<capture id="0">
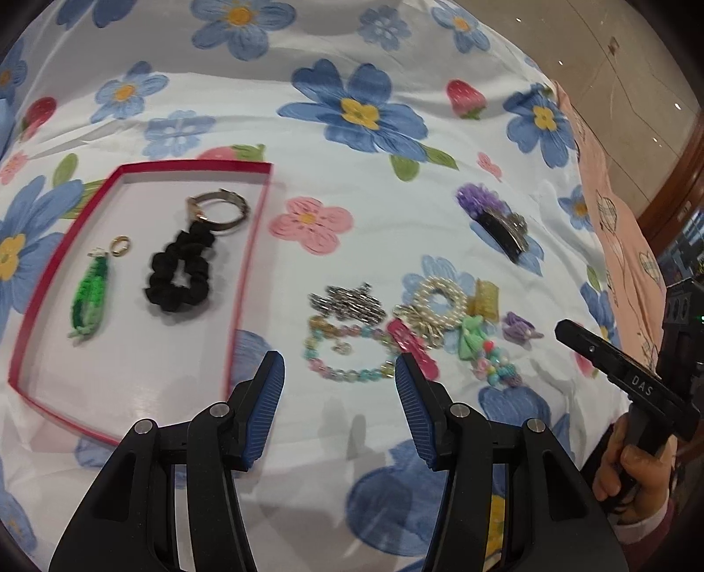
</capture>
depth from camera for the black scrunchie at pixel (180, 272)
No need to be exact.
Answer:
0.19 m
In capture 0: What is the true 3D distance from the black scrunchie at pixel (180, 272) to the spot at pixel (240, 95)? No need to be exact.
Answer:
0.34 m
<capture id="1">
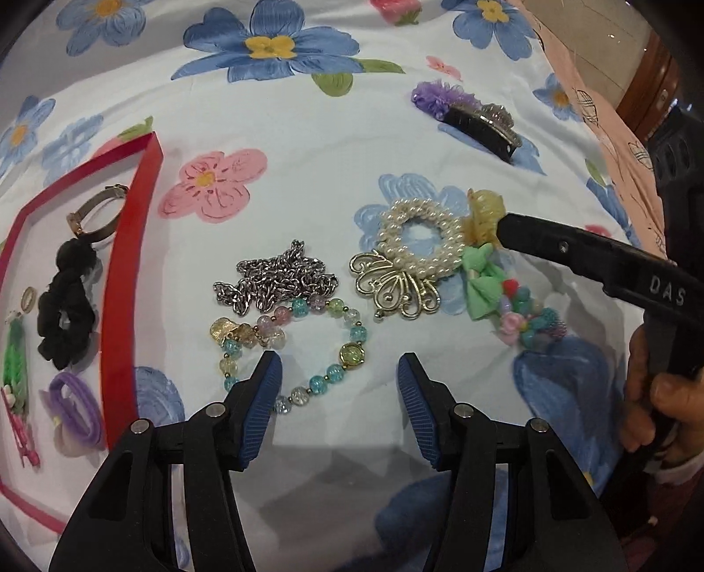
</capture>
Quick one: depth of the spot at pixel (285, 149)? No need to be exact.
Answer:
0.18 m
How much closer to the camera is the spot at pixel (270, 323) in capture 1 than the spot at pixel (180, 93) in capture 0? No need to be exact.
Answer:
0.17 m
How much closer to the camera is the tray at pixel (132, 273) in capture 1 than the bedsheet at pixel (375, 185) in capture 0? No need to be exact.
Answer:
0.20 m
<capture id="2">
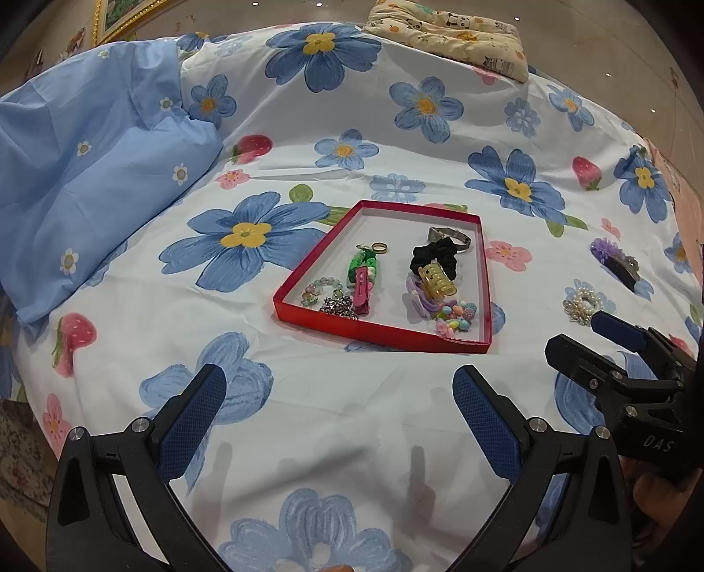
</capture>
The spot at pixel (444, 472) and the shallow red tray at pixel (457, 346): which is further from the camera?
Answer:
The shallow red tray at pixel (457, 346)
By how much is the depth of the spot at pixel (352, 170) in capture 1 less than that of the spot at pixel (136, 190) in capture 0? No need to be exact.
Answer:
0.06 m
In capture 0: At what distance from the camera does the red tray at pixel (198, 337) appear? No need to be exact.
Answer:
0.18 m
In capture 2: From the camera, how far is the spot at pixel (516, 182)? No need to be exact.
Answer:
0.52 m
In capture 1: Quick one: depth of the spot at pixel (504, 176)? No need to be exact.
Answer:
0.21 m
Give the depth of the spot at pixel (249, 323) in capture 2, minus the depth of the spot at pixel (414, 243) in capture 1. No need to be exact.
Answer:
0.11 m
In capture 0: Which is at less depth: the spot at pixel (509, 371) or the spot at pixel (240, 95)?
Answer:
The spot at pixel (509, 371)
